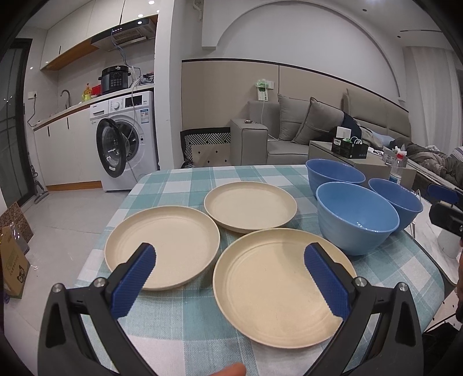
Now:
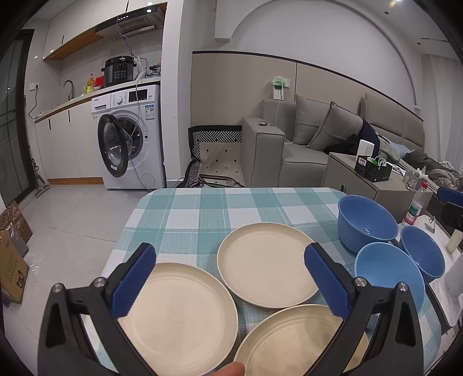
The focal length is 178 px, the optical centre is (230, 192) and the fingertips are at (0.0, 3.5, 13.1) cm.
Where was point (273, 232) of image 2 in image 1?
[252, 189]
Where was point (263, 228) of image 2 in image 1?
[244, 186]
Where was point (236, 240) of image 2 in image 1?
[221, 194]
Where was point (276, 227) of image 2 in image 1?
[255, 185]
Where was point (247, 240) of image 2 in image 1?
[230, 194]
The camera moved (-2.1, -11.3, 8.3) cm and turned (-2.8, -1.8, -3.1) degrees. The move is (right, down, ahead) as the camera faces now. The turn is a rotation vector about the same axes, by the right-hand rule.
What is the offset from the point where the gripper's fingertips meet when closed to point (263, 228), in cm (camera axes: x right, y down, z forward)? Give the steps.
In image 1: (244, 186)
Lens distortion: small
With the camera's turn undone = (244, 186) rotated by (2.8, 1.8, 3.1) degrees = (250, 178)
Shift in y = 178 - 228 = -50 px
Pixels from centre = 178 - 192 = -14 px
Depth = (focal length * move down - pixels from centre * move ahead) / shift = (178 * (-11.3) - (-14) * 8.3) / (-50) = (-2011.4 - (-116.2)) / (-50) = -1895.2 / (-50) = 37.9 cm
Right of the camera: about 7.3 cm
Down from the camera: about 8.0 cm
Offset = (right, down, depth) - fingertips = (7.3, 8.0, 37.9) - (0.0, 3.5, 13.1) = (7.3, 4.5, 24.8) cm
Would closing now pinch that exact spot? no
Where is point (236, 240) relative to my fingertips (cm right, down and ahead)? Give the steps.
In image 1: (221, 194)
Lens distortion: small
With the camera's turn undone = (221, 194) rotated by (2.8, 1.8, 3.1) degrees = (227, 185)
Shift in y = 185 - 240 = -55 px
Pixels from centre = 185 - 192 = -7 px
Depth = (focal length * move down - pixels from centre * move ahead) / shift = (178 * (-11.3) - (-7) * 8.3) / (-55) = (-2011.4 - (-58.1)) / (-55) = -1953.3 / (-55) = 35.5 cm
Right of the camera: about 1.3 cm
Down from the camera: about 9.9 cm
Offset = (right, down, depth) - fingertips = (1.3, 9.9, 35.5) - (0.0, 3.5, 13.1) = (1.3, 6.4, 22.4) cm
Would closing now pinch that exact spot? no
